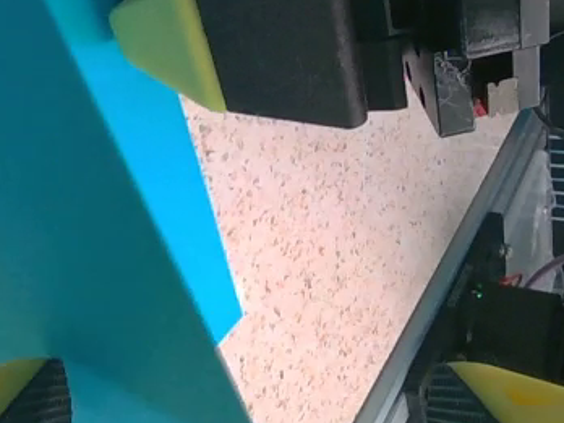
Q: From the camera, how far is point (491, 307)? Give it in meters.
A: approx. 0.461m
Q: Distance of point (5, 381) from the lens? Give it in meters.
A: approx. 0.079m
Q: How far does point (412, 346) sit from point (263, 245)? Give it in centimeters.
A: approx. 20.2cm
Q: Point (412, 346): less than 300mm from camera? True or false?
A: false
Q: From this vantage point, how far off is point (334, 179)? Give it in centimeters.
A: approx. 30.3cm
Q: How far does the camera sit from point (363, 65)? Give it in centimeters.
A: approx. 15.5cm
